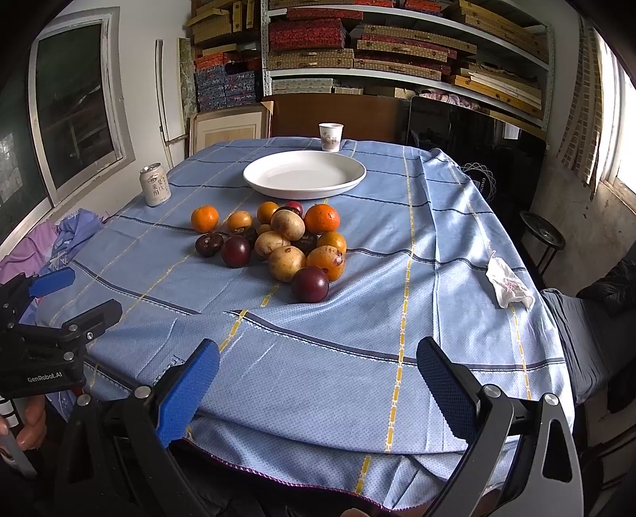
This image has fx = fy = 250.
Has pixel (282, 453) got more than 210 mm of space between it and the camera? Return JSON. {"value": false}
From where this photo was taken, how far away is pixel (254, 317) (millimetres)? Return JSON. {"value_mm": 224}
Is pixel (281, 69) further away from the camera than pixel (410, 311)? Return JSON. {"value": true}
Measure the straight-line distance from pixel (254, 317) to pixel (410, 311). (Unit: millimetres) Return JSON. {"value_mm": 164}
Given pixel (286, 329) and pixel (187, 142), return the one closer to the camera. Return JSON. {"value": "pixel (286, 329)"}
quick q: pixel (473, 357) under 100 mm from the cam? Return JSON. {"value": false}
